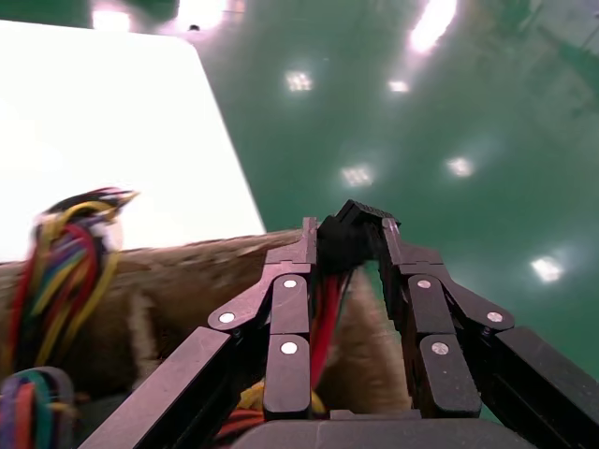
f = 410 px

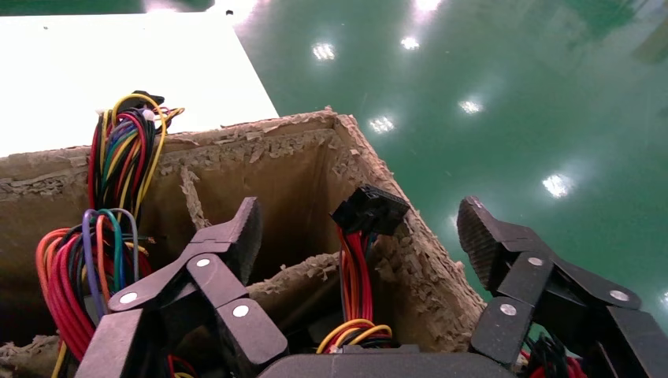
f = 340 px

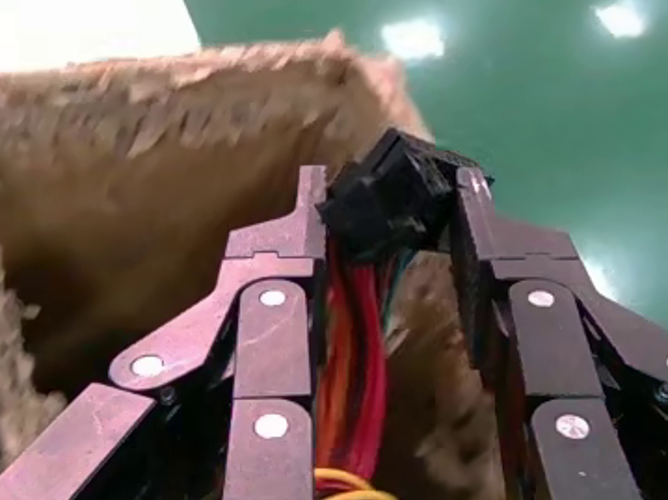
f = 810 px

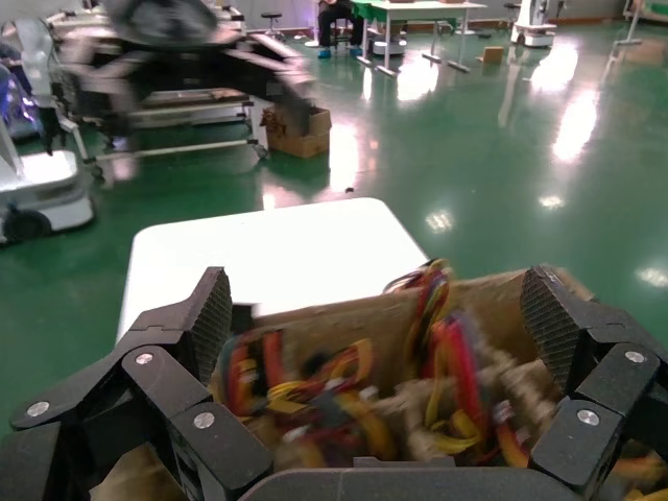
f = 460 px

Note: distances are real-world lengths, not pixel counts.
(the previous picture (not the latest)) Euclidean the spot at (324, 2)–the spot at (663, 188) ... 33.1 in
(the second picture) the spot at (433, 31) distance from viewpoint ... 99.6 in
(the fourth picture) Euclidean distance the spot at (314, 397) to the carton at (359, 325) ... 4.3 in
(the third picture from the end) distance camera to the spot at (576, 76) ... 100.5 in
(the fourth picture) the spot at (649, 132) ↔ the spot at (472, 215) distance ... 82.8 in
